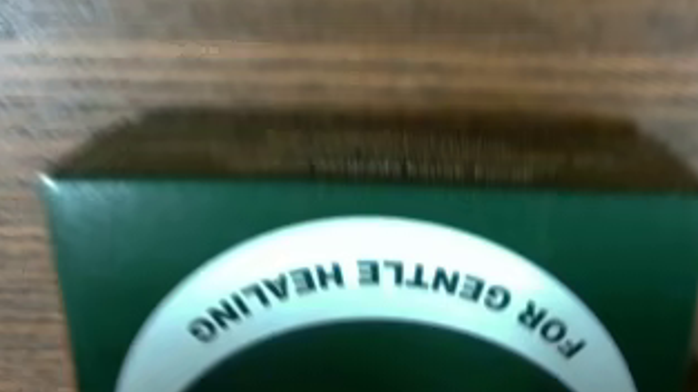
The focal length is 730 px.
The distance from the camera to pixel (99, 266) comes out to 3 inches.
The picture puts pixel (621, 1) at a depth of 3 inches.
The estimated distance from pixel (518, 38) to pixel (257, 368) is 2 inches.
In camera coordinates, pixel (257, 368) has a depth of 3 inches.
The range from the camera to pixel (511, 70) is 4 inches.
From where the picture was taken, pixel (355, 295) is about 3 inches away.
